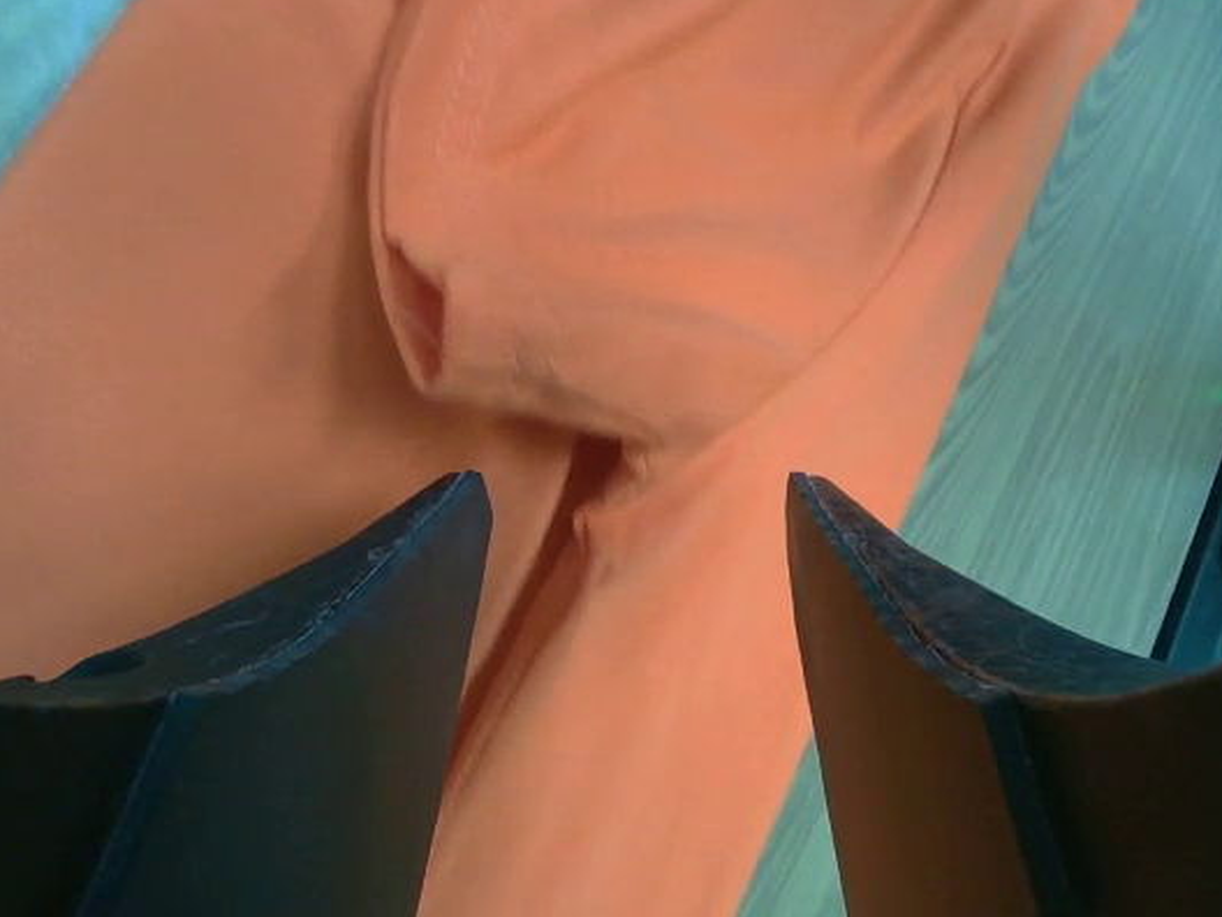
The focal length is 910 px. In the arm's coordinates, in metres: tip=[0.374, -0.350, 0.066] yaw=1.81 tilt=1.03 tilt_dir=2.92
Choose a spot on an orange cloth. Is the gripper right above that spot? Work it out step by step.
Orange cloth: pixel (589, 165)
Where the gripper would land: (517, 471)
Gap right in the picture ≈ 0.014 m
Gap up in the picture ≈ 0.062 m
Picture right, in the arm's axes = (cos(yaw), sin(yaw)) = (cos(1.81), sin(1.81)) = (-0.237, 0.972)
Picture up, in the arm's axes = (-sin(yaw), cos(yaw)) = (-0.972, -0.237)
Move = gap right × picture right + gap up × picture up = 0.014 × (-0.237, 0.972) + 0.062 × (-0.972, -0.237) = (-0.064, -0.001) m
Goal = tip + move = (0.374, -0.350) + (-0.064, -0.001) = (0.310, -0.351) m
Length of the move = √((-0.064)² + (-0.001)²) = 0.064 m
Lined up (within 0.02 m)? 0.064 ≥ 0.02, so no
